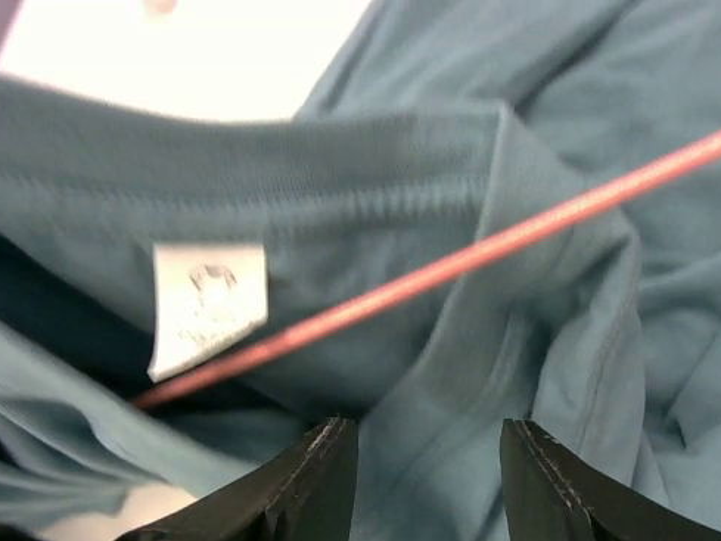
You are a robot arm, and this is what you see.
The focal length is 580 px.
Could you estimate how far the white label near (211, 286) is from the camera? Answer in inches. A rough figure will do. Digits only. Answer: 5
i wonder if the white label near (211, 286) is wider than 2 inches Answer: Nope.
